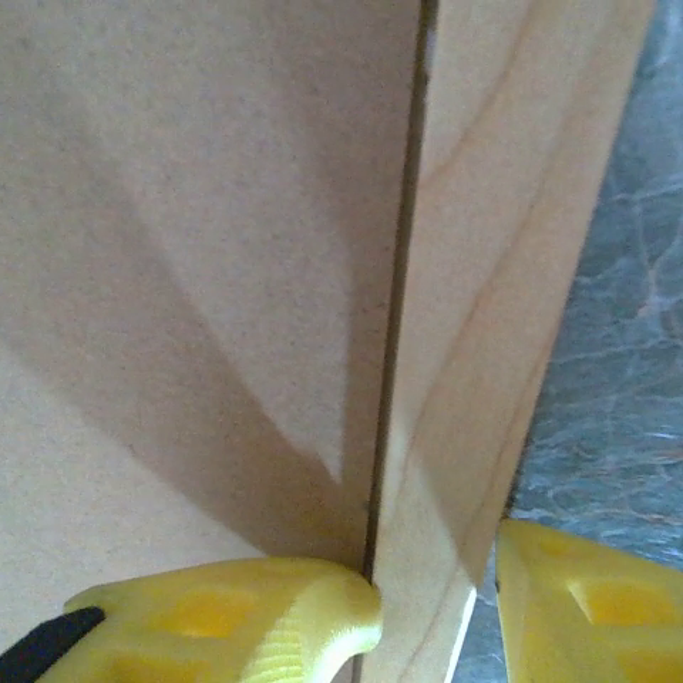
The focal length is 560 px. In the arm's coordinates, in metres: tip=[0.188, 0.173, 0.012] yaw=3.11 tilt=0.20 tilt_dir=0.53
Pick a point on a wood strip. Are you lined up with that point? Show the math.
Wood strip: pixel (528, 78)
Where the gripper would land: (412, 546)
Error right in the picture: about 0.011 m
Error up in the picture: about 0.072 m
Picture right, in the arm's axes = (cos(yaw), sin(yaw)) = (cos(3.11), sin(3.11)) = (-1.000, 0.032)
Picture up, in the arm's axes = (-sin(yaw), cos(yaw)) = (-0.032, -1.000)
Move = error right * picture right + error up * picture up = 0.011 * (-1.000, 0.032) + 0.072 * (-0.032, -1.000) = (-0.013, -0.072) m
Goal = tip + move = (0.188, 0.173) + (-0.013, -0.072) = (0.175, 0.101) m
Length of the move = sqrt((-0.013)^2 + (-0.072)^2) = 0.073 m
Lined up (within 0.02 m)? 0.073 >= 0.02, so no
